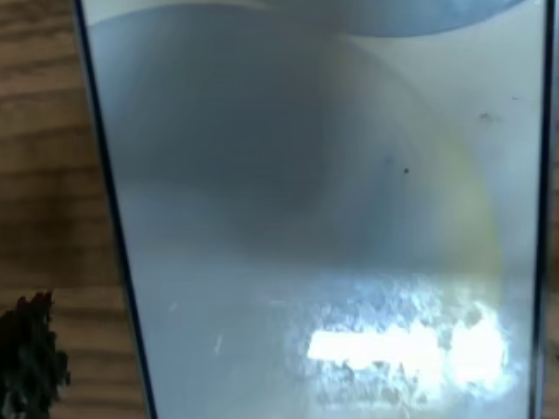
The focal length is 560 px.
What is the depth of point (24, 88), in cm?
10.0
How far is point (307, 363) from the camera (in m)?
0.104
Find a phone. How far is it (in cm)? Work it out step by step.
Location: (322, 23)
Opposite edges: (104, 166), (551, 158)
Span in the image = √((551 − 104)² + (166 − 158)²) = 447 px
True span ≈ 7.6 cm
Distance = focal length × true span / span in the image = 560 × 7.6 / 447 = 9.5 cm
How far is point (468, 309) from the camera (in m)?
0.101
